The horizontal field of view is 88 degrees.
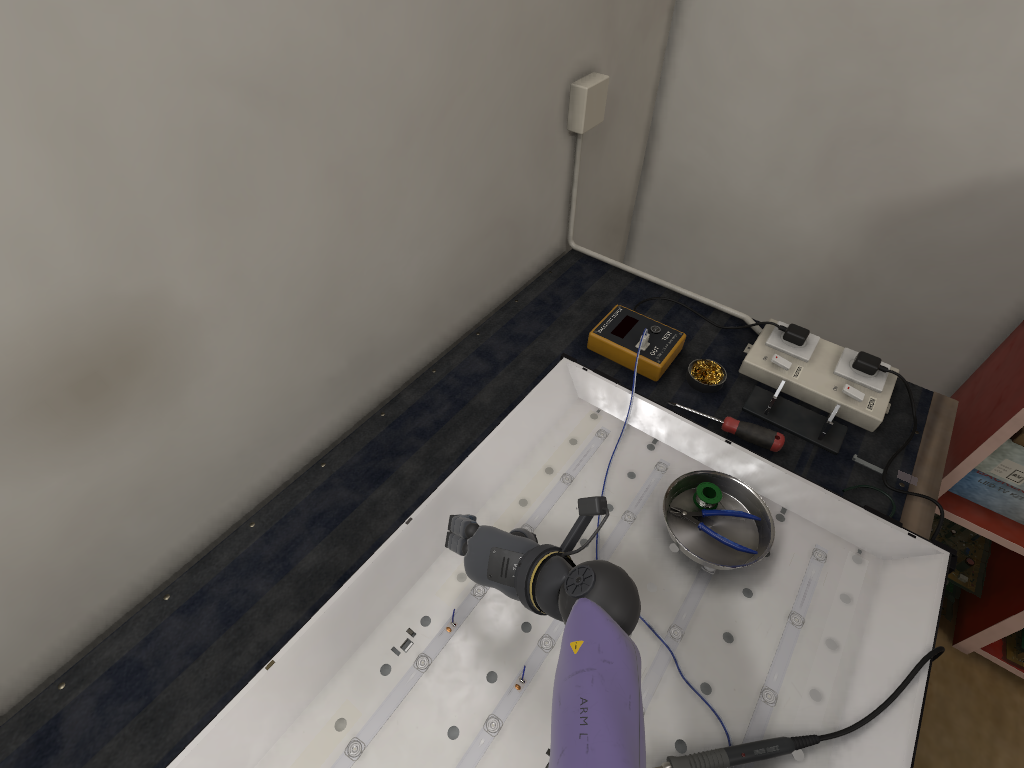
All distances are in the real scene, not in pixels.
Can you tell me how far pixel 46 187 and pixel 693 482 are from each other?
2.678ft

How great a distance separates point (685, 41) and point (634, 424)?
992mm

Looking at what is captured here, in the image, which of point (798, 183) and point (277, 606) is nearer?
point (277, 606)

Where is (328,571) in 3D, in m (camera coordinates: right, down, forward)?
(-0.265, 0.271, 0.763)

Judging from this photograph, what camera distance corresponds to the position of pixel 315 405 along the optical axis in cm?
85.7

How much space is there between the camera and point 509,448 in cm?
83.9

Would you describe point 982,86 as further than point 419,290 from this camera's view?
Yes

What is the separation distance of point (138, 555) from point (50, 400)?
27.7 centimetres

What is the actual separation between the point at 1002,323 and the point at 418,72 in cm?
138.8

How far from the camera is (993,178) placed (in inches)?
42.63

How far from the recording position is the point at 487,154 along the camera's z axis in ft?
3.035

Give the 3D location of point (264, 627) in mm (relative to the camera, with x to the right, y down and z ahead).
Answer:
(-333, 327, 710)

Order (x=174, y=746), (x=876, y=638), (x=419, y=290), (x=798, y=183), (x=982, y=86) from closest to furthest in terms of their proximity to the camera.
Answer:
(x=174, y=746), (x=876, y=638), (x=419, y=290), (x=982, y=86), (x=798, y=183)

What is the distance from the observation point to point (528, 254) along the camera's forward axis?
3.968 ft

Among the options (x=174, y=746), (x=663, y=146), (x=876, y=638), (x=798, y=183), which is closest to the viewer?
(x=174, y=746)

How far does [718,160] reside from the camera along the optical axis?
4.551ft

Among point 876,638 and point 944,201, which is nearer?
point 876,638

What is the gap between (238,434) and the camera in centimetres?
75.4

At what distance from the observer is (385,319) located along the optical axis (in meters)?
0.903

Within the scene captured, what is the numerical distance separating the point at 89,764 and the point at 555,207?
1.191 m

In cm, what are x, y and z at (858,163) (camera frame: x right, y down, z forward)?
(79.1, -50.4, 120.6)

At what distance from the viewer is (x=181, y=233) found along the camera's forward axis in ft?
1.853

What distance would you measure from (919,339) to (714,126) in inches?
29.73
